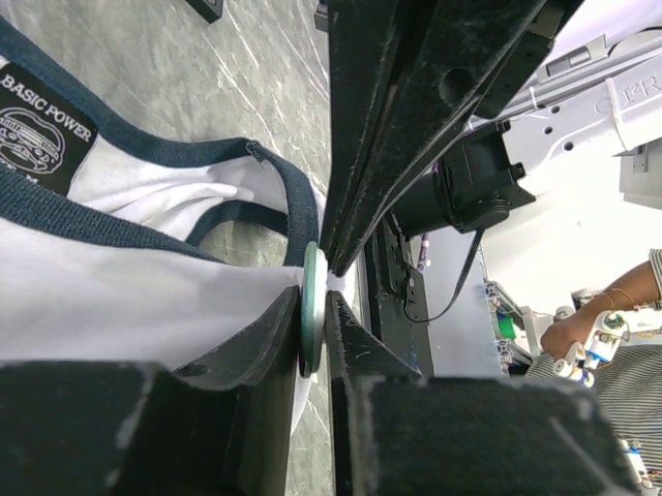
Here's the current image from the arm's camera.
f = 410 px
I'm trying to figure out if the spot at column 561, row 164 or the spot at column 498, row 358 is closer to the camera. Which?
1) the spot at column 561, row 164
2) the spot at column 498, row 358
Answer: 1)
I'm trying to figure out if the spot at column 455, row 389 or the spot at column 280, row 198 is closer to the camera. Which?
1) the spot at column 280, row 198
2) the spot at column 455, row 389
Answer: 2)
I'm trying to figure out if the spot at column 323, row 150 or the spot at column 468, row 45 is closer to the camera. Which?
1) the spot at column 468, row 45
2) the spot at column 323, row 150
Answer: 1)
What's the as-the-crow-flies distance from the spot at column 468, row 45 to the spot at column 498, row 358?
1) 130.8 cm
2) 78.3 cm
Answer: 2)
how far apart the spot at column 333, row 38 and the spot at column 323, row 150
1) 28.6 cm
2) 46.9 cm
Answer: 1)
So how far is the spot at column 561, row 164 from the spot at column 455, row 389?
1) 171.9 cm
2) 36.3 cm
3) 16.7 cm
4) 79.0 cm
Answer: 2)
